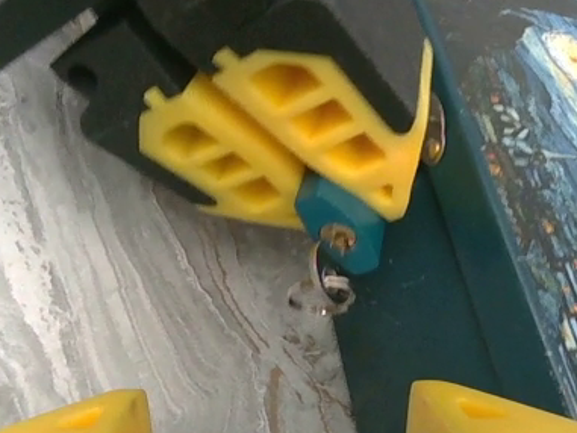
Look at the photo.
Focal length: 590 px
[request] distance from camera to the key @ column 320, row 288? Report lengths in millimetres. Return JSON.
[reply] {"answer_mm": 138}
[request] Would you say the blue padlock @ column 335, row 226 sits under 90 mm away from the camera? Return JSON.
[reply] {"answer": false}
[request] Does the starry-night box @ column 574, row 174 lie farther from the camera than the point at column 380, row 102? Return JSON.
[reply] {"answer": true}
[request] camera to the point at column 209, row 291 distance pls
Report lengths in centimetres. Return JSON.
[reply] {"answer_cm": 17.4}
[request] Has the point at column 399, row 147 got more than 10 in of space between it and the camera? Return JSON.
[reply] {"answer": false}
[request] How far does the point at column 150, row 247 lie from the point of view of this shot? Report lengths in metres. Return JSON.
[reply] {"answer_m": 0.172}
